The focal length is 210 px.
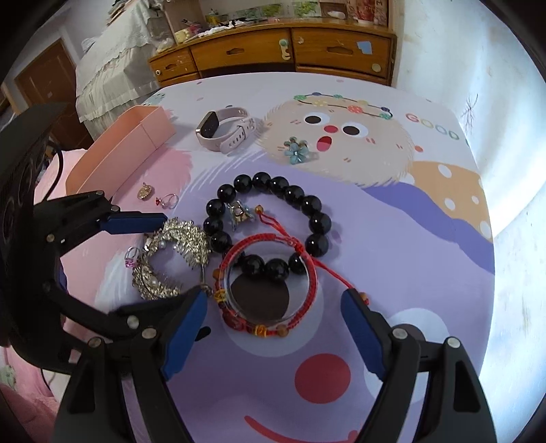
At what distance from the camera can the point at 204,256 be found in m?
0.146

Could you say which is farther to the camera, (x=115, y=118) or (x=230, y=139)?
(x=115, y=118)

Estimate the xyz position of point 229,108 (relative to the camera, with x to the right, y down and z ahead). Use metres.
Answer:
(-0.053, -0.150, 0.213)

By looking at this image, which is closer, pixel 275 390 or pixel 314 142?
pixel 275 390

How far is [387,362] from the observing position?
0.057 m

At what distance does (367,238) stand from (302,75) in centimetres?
31.3

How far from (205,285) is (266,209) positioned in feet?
0.236

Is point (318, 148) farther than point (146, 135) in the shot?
No

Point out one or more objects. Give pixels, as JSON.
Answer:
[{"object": "red cord bracelet", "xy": [269, 283]}]

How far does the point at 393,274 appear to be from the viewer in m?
0.121

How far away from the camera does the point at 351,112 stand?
0.679 feet

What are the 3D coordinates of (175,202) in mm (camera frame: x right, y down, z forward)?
(-92, -30, 180)

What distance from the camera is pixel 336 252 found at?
13.5cm

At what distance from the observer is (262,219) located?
154 millimetres

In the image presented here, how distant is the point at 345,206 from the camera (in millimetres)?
150

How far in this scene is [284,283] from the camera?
0.132 metres

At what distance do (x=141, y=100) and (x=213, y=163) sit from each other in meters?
1.274

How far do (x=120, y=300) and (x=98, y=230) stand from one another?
6.5 centimetres
